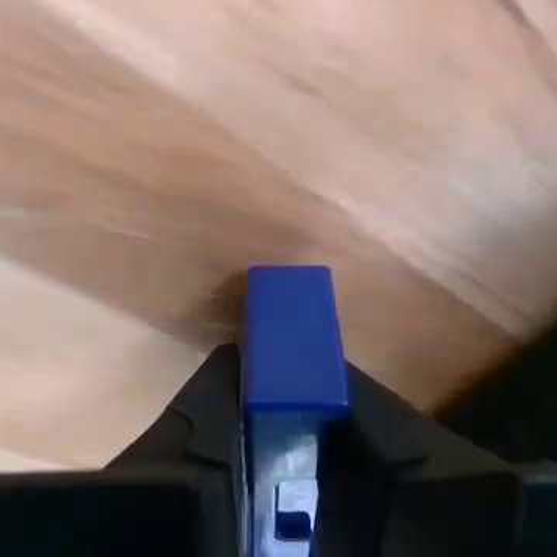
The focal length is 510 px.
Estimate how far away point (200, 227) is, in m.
0.09
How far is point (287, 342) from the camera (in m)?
0.08
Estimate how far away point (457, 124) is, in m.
0.09
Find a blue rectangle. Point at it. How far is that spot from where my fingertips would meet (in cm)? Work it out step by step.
Where the fingertips would meet: pixel (282, 363), depth: about 10.9 cm
Blue rectangle: pixel (294, 354), depth: about 7.6 cm
Forward = object depth - fingertip depth = 7.6 - 10.9 = -3.3 cm
Right of the fingertips: about -0.1 cm
Down from the fingertips: about -0.7 cm
Distance = sqrt(forward^2 + right^2 + down^2) = sqrt((-3.3)^2 + (-0.1)^2 + (-0.7)^2) = 3.4 cm
